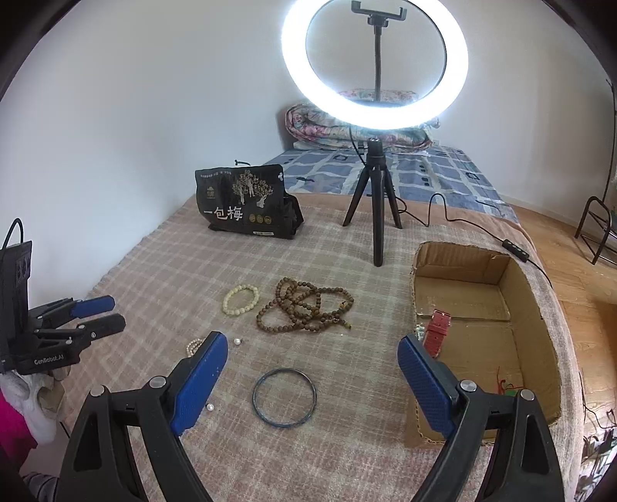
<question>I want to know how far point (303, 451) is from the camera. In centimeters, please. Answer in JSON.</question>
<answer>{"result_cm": 18.0}</answer>
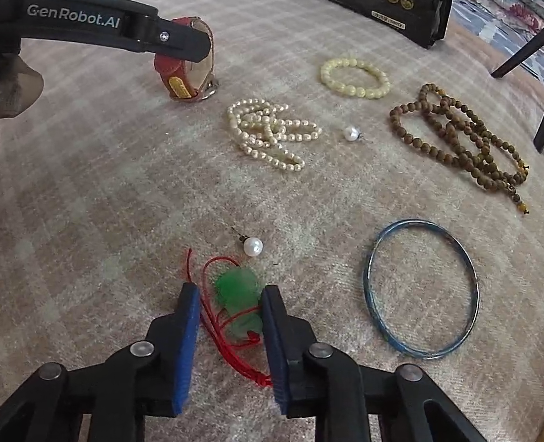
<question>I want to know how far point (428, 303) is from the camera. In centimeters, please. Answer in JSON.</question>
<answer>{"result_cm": 12.8}</answer>
